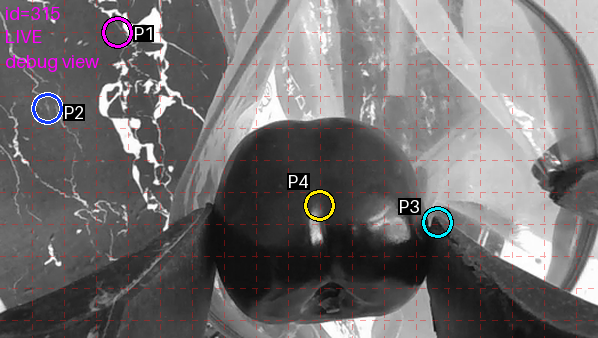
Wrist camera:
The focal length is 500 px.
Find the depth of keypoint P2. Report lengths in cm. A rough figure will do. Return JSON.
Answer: {"answer_cm": 27}
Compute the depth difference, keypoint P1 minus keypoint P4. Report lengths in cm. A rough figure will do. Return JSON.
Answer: {"answer_cm": 18}
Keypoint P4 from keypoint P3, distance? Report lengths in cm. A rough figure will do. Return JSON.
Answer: {"answer_cm": 3}
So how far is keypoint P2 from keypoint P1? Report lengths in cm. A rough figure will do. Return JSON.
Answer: {"answer_cm": 6}
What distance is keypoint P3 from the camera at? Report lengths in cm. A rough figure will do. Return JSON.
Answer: {"answer_cm": 13}
